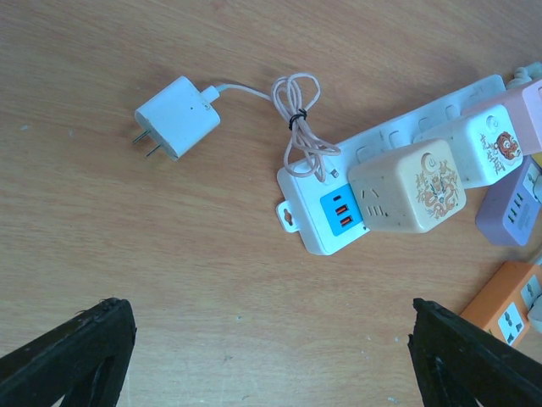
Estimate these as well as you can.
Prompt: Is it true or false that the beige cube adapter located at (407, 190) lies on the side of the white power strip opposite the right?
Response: False.

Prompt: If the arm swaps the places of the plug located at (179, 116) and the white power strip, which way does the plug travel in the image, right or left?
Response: Right.

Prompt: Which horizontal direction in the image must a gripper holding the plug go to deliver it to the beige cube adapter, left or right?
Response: Right.

